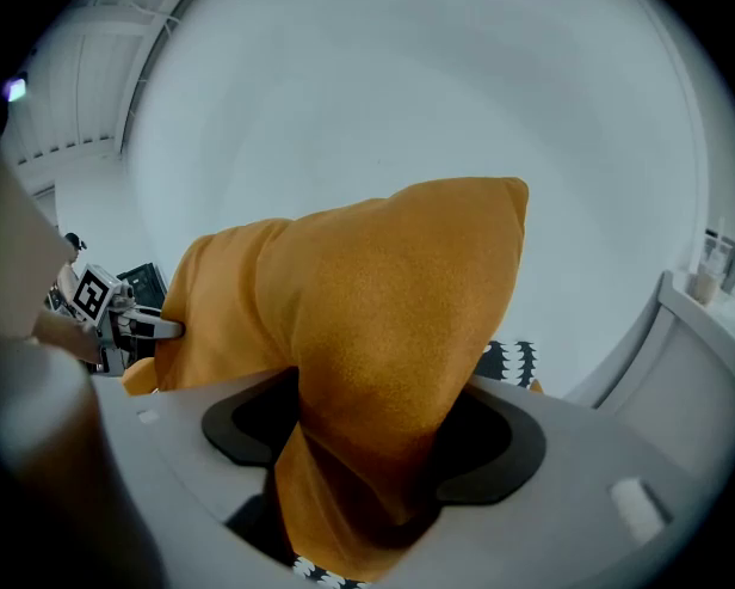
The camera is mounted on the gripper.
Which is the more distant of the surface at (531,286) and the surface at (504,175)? surface at (531,286)
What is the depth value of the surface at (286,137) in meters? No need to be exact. 0.35
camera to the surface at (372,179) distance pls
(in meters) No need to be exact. 0.33
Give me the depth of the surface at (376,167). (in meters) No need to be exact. 0.32
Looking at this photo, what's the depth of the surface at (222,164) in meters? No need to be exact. 0.44
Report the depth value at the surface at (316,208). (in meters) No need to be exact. 0.41
